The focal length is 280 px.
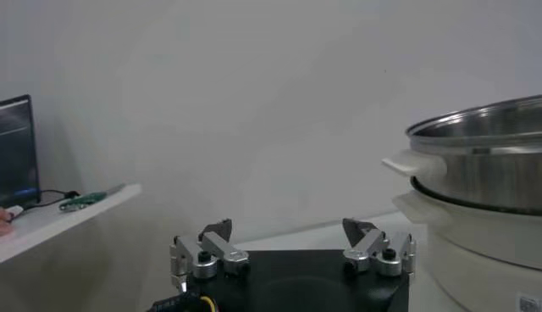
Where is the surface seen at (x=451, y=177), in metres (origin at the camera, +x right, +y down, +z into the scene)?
(0.194, 0.021, 0.301)

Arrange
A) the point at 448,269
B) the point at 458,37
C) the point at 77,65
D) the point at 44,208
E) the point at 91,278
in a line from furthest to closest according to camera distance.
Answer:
the point at 91,278 > the point at 77,65 > the point at 458,37 > the point at 44,208 > the point at 448,269

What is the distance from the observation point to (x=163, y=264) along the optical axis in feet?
2.344

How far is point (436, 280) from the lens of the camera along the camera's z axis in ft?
1.299

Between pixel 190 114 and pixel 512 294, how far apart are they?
2.041 ft

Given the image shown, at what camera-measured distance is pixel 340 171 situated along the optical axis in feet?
2.165

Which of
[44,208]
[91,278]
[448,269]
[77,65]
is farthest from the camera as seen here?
[91,278]

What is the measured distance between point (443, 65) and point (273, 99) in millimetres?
381

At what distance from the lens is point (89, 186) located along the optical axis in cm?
68.7

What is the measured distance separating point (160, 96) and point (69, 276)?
21.31 inches

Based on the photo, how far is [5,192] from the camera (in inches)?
23.79

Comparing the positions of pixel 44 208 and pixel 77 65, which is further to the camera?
pixel 77 65

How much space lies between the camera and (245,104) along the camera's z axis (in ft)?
2.110

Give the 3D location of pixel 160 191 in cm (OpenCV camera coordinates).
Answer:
(-28.0, 8.0, 68.5)

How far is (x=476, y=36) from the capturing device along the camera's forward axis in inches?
23.23

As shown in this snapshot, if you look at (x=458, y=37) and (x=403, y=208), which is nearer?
(x=403, y=208)

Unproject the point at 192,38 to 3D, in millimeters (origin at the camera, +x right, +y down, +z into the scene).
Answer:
(-183, -270, 624)

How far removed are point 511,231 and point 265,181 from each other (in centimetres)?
47.7

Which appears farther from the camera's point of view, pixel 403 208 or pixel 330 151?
pixel 330 151

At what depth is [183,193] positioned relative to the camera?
0.684 metres

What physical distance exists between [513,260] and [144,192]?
694mm

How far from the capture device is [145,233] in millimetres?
702

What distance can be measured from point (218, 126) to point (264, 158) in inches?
5.12
